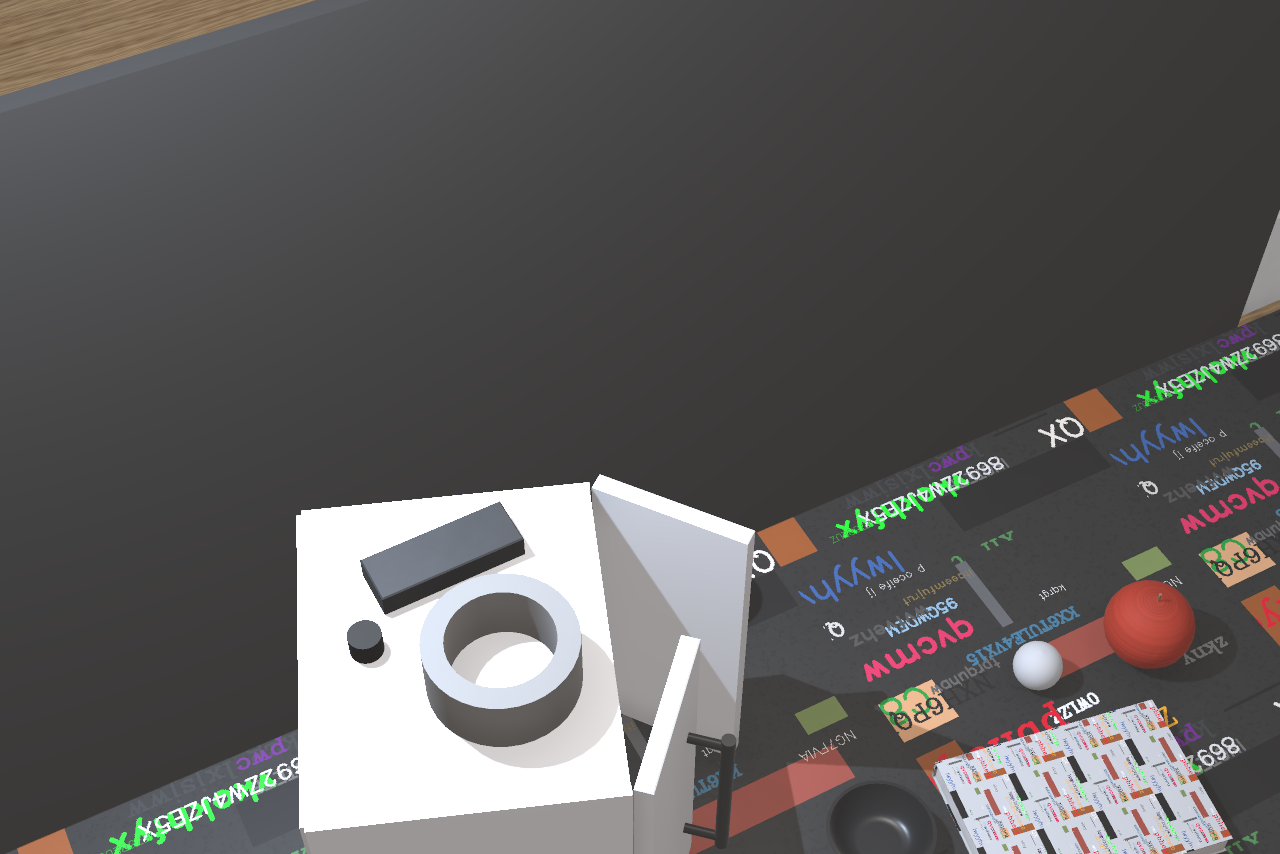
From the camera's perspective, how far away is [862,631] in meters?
1.656

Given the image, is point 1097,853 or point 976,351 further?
point 976,351

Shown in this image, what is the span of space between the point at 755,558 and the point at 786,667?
0.398 feet

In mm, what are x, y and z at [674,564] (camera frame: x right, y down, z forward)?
(26, 104, 1396)

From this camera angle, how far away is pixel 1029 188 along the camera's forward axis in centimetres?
213.1

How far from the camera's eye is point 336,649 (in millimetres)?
1277

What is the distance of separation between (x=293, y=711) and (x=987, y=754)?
0.929 meters

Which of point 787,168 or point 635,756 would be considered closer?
point 635,756

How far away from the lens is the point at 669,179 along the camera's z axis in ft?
5.991

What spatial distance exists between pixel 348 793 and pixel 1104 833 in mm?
649

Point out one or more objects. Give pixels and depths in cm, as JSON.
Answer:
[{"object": "cap", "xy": [365, 641], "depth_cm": 125.9}, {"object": "block", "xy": [442, 557], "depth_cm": 130.3}]

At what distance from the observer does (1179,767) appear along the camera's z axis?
5.059 feet

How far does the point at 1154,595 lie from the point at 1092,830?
21.8 centimetres

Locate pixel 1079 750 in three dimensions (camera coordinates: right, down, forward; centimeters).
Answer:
(37.0, 27.3, 155.2)

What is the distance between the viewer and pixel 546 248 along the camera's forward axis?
181.1cm

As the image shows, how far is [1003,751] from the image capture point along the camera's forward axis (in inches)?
61.09

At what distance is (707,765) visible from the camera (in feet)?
5.144
